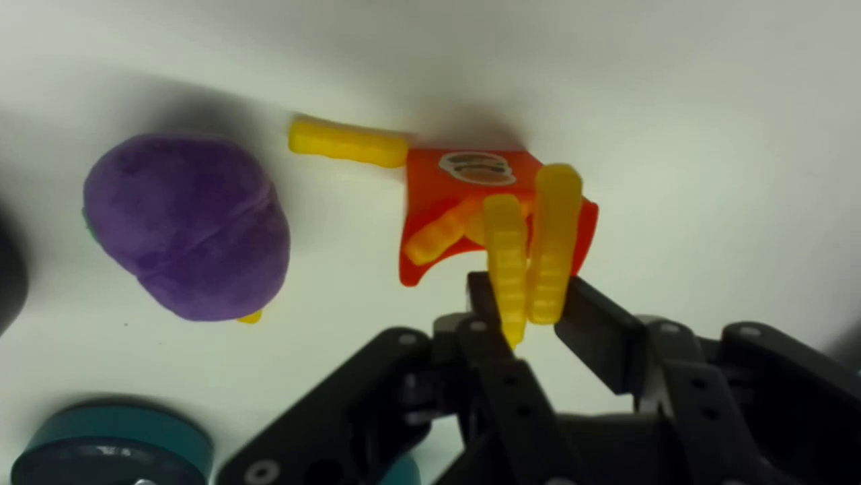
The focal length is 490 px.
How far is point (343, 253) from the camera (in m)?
0.268
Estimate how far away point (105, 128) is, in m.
0.213
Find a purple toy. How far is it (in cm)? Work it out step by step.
Location: (184, 225)
Endpoints: (118, 145), (274, 295)
Apparent size = √((274 − 118)² + (295 − 145)²) = 216 px
Physical size ≈ 8.1 cm
Distance = focal length × physical size / apparent size = 490 × 8.1 / 216 = 18.4 cm
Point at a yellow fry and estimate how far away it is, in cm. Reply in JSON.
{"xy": [437, 234], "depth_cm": 19.9}
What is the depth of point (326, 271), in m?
0.275
